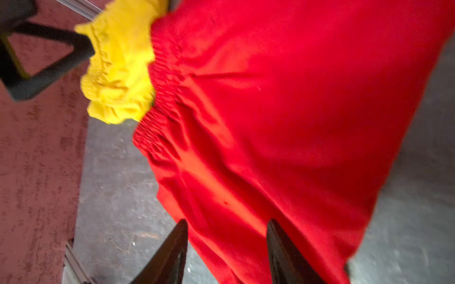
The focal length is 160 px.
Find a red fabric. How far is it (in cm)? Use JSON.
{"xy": [289, 85], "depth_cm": 13.8}
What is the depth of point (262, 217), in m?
0.138
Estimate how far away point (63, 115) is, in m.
0.509
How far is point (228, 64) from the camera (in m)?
0.164
